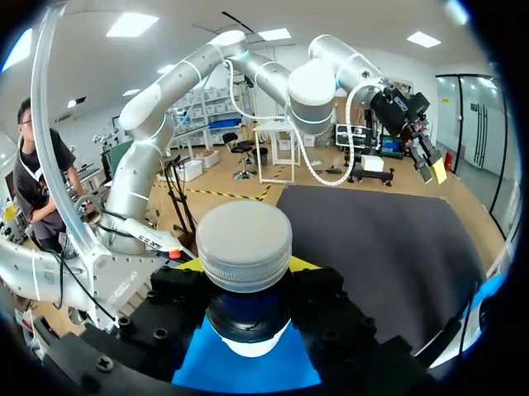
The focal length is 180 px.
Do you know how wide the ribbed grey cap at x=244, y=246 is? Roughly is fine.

4 centimeters

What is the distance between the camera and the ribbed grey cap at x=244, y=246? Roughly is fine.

7 centimeters

